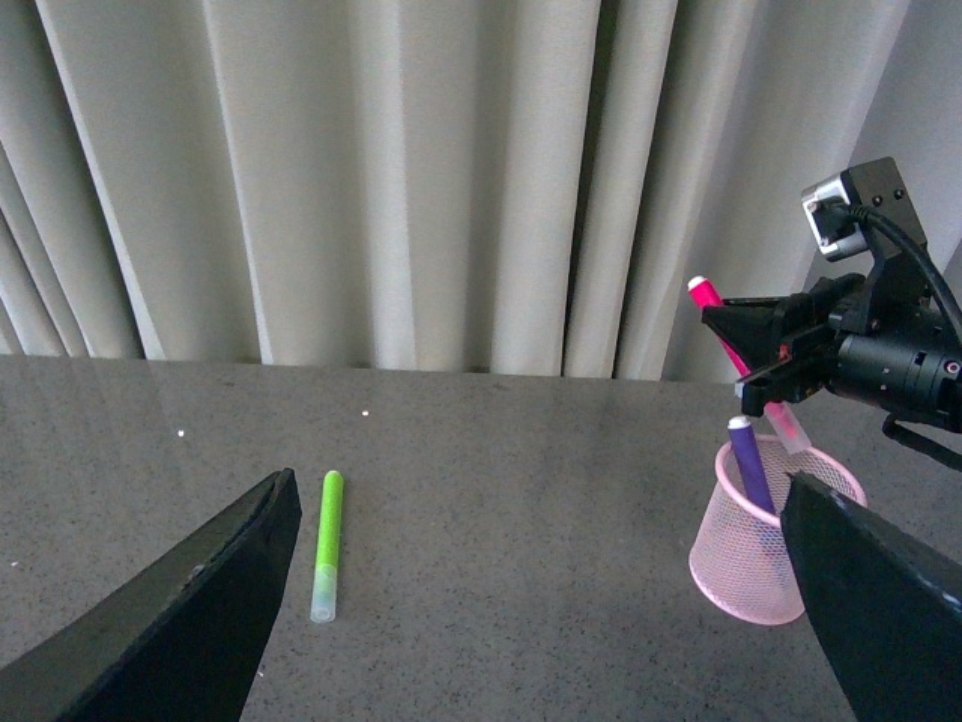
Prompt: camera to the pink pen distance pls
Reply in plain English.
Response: 39.7 cm or so.

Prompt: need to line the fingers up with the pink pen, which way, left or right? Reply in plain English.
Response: Easy: right.

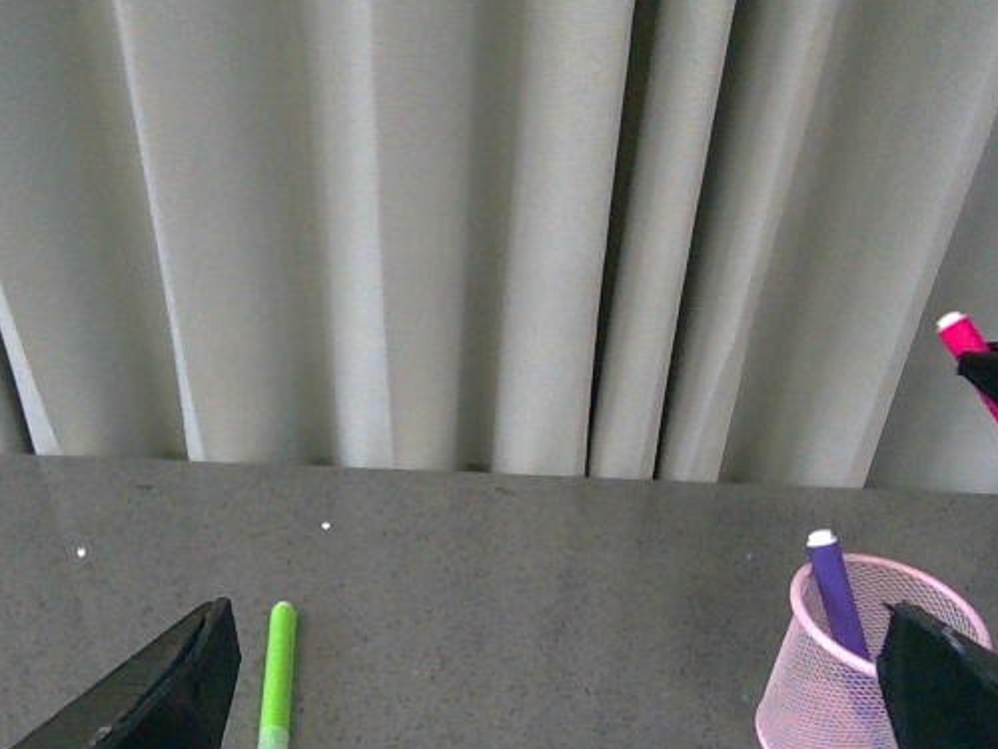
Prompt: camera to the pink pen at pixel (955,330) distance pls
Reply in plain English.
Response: 37.3 cm or so.

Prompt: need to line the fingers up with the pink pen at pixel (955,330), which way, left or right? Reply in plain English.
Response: Easy: right.

